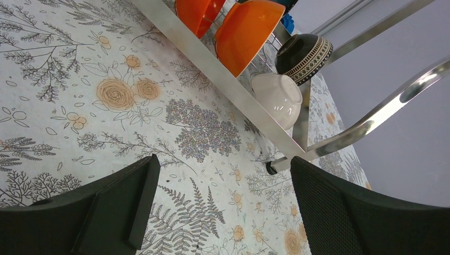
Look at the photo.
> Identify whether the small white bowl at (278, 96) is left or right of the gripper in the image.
right
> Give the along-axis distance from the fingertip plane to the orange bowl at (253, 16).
200mm
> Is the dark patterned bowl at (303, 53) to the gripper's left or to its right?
right
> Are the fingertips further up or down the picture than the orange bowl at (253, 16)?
down
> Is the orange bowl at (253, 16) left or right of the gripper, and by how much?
35mm to the right
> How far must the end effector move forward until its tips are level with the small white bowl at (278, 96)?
168mm
